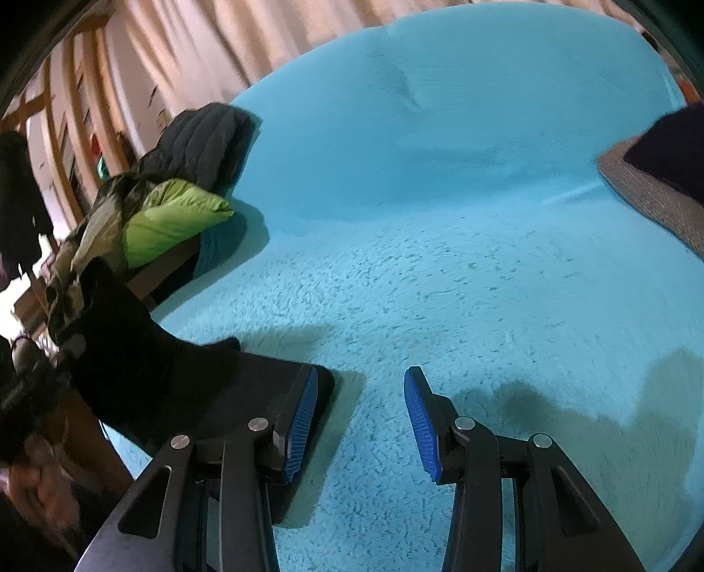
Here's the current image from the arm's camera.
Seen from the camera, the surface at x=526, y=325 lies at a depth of 8 inches.
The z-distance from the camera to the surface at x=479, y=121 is 16 inches.
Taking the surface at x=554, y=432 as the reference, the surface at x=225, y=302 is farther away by 13 inches.
